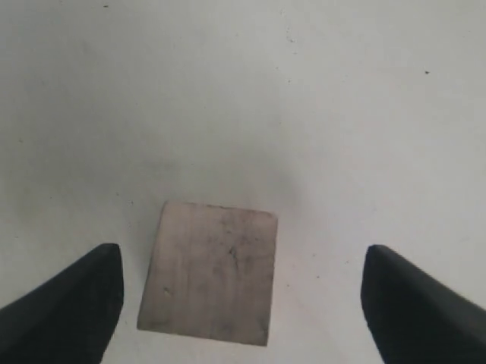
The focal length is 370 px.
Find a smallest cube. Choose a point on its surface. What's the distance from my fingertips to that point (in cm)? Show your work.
Where the fingertips would meet: pixel (240, 267), depth ≈ 12.0 cm
Smallest cube: pixel (210, 271), depth ≈ 11.5 cm
Ahead = object depth - fingertip depth = 11.5 - 12.0 = -0.5 cm
Right of the fingertips ≈ -0.9 cm
Down from the fingertips ≈ 0.0 cm
Straight-line distance = √(ahead² + right² + down²) = √((-0.5)² + (-0.9)² + 0.0²) = 1.0 cm
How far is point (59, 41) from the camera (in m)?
0.205
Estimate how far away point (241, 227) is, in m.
0.121
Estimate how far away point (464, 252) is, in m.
0.161
